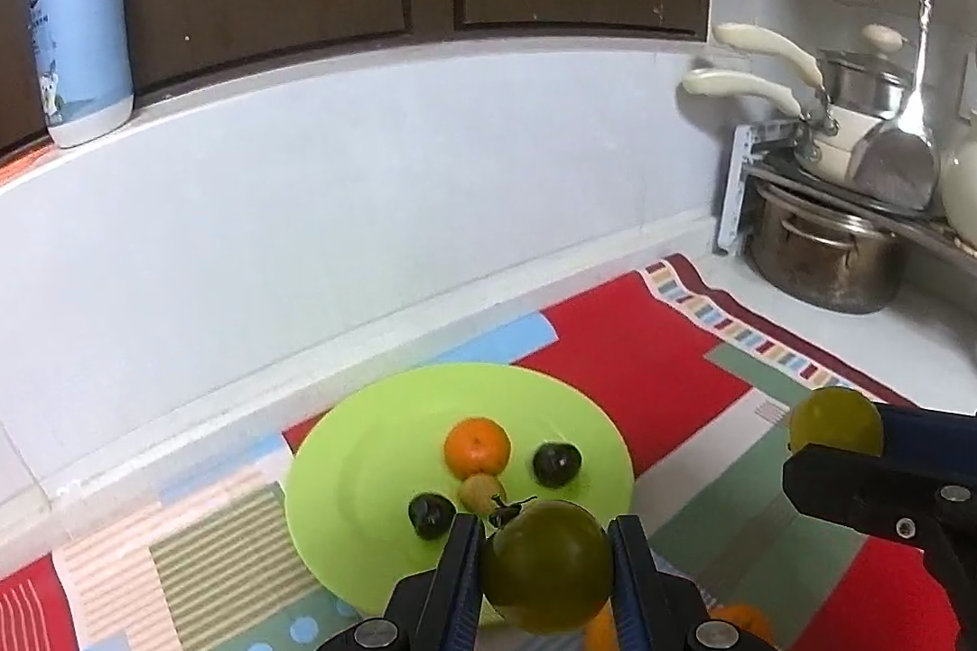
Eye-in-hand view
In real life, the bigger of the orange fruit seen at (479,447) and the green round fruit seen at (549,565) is the orange fruit.
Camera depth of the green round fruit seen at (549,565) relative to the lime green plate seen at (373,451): closer.
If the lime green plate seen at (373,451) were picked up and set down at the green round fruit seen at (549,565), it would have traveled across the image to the right.
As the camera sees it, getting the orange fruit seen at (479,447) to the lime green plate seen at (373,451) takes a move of 0.077 m left, 0.007 m down and 0.029 m forward.
